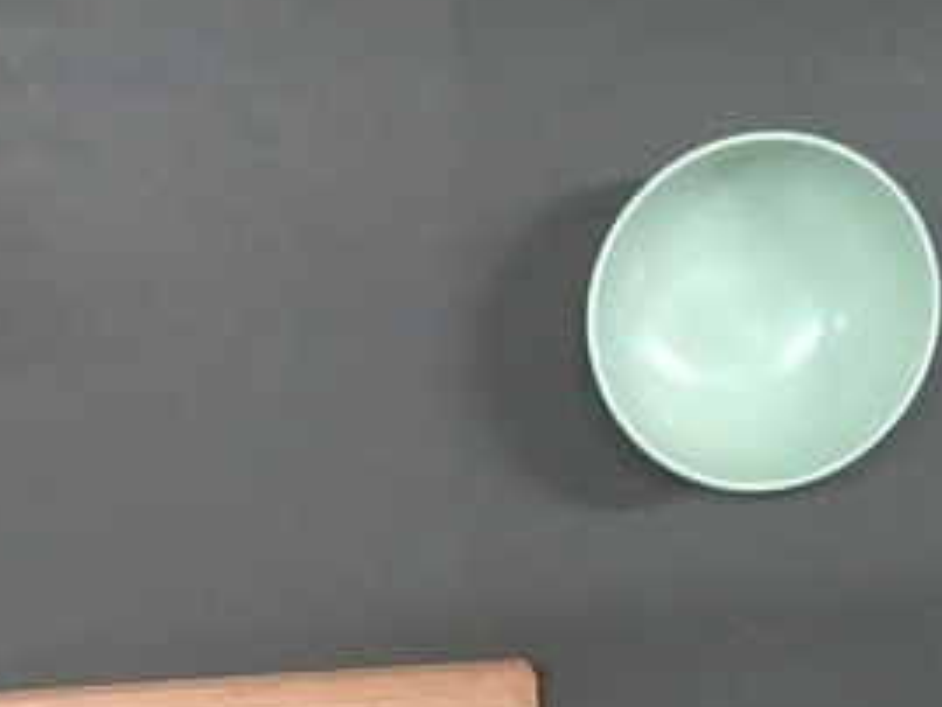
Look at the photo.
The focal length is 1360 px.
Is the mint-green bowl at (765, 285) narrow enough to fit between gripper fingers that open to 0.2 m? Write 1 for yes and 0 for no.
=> 1
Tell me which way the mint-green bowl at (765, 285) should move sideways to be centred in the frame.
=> left
